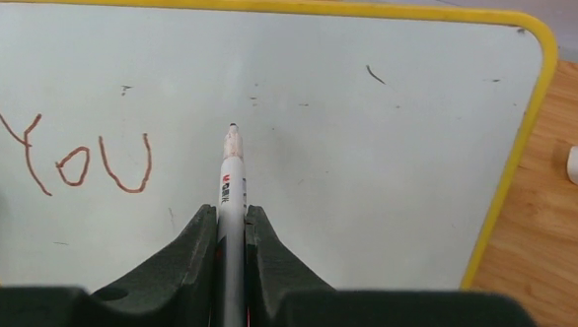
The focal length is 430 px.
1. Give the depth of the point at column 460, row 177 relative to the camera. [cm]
About 23.8 cm
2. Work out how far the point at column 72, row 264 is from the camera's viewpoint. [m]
About 0.298 m
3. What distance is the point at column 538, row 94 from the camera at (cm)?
About 21.1 cm
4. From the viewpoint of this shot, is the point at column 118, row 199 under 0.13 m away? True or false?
False
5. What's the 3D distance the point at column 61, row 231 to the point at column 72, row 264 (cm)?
About 3.1 cm
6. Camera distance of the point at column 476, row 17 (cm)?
About 19.7 cm
